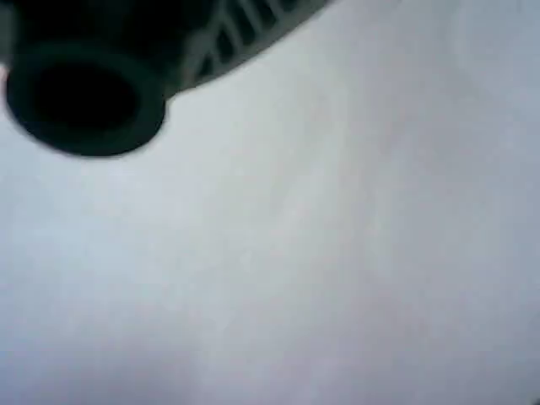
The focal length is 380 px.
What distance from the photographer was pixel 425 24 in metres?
0.165

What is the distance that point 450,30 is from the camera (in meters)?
0.166

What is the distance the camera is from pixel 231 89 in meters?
0.179

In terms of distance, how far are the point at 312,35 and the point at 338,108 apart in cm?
3.4

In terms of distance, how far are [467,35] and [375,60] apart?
40 millimetres

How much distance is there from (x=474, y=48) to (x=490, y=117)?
3.3cm

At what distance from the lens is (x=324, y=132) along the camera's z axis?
0.185m

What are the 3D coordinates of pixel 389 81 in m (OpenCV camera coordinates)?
(0.056, -0.052, 0.175)

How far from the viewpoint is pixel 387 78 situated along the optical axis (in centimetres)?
17.4

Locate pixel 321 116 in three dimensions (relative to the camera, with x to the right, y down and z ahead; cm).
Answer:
(2.7, -3.8, 18.2)

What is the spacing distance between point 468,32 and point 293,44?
7.6 cm

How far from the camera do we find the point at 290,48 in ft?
0.559

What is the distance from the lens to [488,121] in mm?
180

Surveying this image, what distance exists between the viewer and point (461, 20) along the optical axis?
0.164m

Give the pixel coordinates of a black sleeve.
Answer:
(84, 97)
